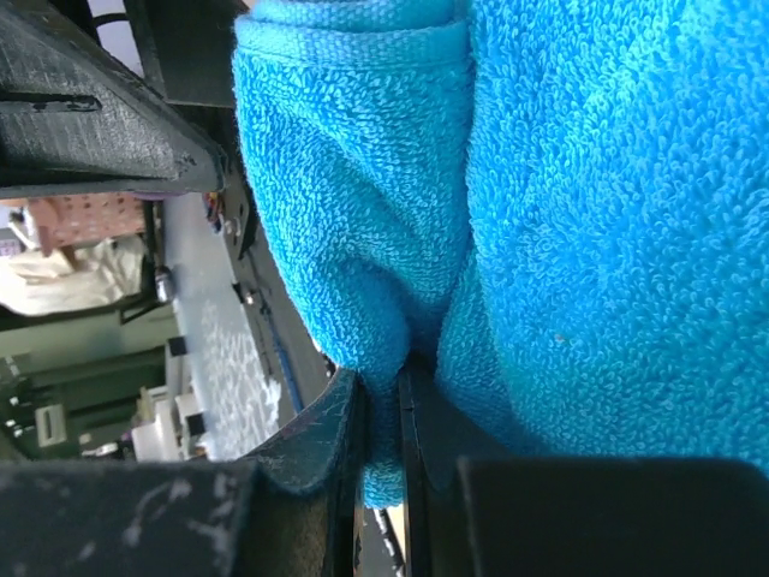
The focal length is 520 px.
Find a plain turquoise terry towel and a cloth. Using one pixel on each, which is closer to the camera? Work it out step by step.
Plain turquoise terry towel: at (582, 186), depth: about 9.2 cm
Cloth: at (37, 285), depth: about 269.8 cm
Comparison: 9.2 < 269.8
Answer: plain turquoise terry towel
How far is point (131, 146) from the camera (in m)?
0.138
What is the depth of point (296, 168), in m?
0.110
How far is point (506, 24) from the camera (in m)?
0.098
